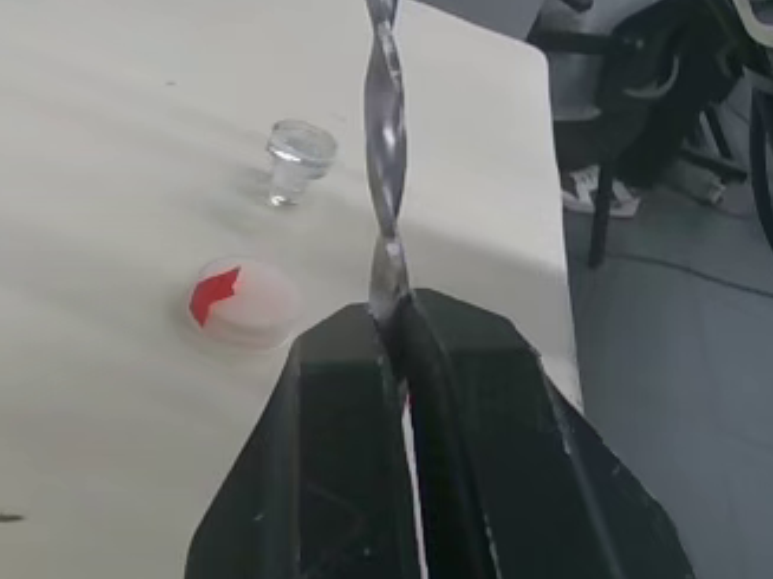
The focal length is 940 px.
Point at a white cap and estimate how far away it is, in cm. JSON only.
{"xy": [242, 303], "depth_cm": 31.4}
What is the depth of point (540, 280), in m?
0.398
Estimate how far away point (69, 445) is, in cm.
25.5
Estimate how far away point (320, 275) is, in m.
0.353
